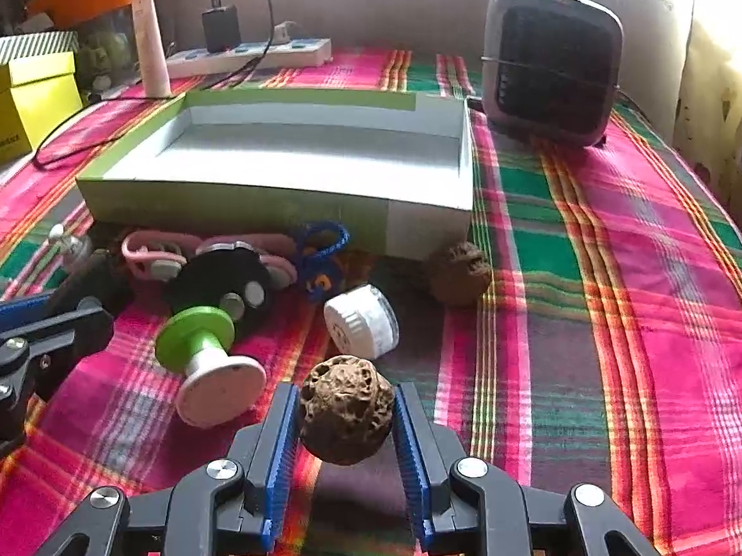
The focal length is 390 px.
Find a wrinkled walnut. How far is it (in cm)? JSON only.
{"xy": [345, 398], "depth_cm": 10.0}
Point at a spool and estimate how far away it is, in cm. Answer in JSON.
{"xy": [221, 386], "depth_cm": 12.3}
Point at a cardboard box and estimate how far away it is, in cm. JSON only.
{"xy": [381, 165], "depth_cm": 25.3}
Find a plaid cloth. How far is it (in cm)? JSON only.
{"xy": [630, 355], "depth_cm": 14.8}
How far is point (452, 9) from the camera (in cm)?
48.8
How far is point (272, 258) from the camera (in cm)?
17.4
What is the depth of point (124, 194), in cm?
20.8
